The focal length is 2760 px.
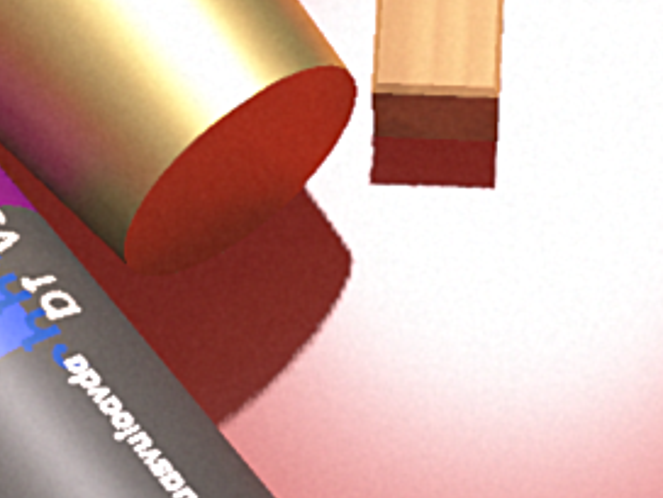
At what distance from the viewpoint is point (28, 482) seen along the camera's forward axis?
431 mm

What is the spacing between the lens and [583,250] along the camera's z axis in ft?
1.673

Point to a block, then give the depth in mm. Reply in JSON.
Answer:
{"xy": [437, 47], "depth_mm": 504}

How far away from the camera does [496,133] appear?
1.688 feet

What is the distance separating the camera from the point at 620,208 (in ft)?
1.683

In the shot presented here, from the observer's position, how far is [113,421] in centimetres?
43.9
